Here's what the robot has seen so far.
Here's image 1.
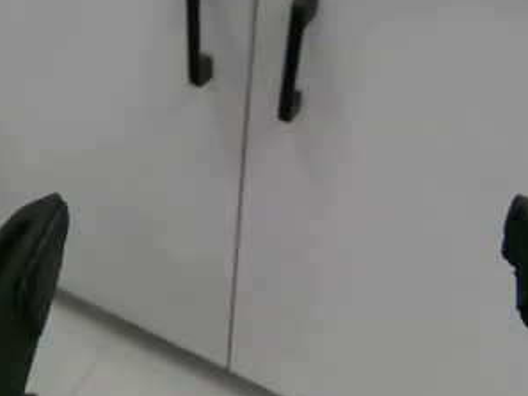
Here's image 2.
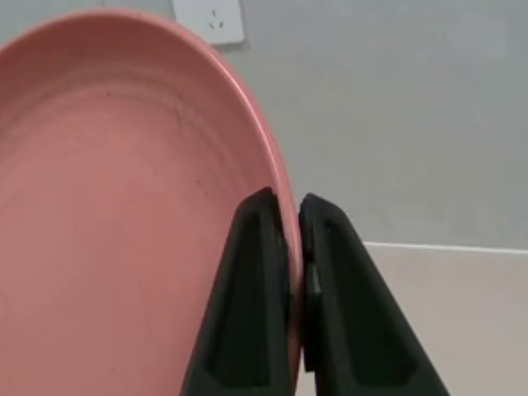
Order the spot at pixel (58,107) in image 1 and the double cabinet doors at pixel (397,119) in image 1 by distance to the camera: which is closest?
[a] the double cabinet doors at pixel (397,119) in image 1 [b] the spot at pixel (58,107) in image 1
a
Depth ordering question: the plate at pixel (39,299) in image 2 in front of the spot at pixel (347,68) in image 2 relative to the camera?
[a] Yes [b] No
a
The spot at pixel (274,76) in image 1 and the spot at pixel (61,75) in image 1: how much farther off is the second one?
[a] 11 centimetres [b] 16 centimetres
a
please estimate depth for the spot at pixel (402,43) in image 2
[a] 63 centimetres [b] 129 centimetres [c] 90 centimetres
a
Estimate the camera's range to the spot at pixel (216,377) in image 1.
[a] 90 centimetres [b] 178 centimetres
a
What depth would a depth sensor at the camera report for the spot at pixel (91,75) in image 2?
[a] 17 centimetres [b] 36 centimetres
a
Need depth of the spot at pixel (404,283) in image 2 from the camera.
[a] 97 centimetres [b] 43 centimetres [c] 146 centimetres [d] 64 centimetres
d
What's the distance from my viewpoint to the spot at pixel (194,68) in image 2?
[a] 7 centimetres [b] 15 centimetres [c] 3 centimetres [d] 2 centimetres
b
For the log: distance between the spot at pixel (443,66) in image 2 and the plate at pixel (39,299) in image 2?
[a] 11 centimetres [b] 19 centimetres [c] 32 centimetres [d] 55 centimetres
d
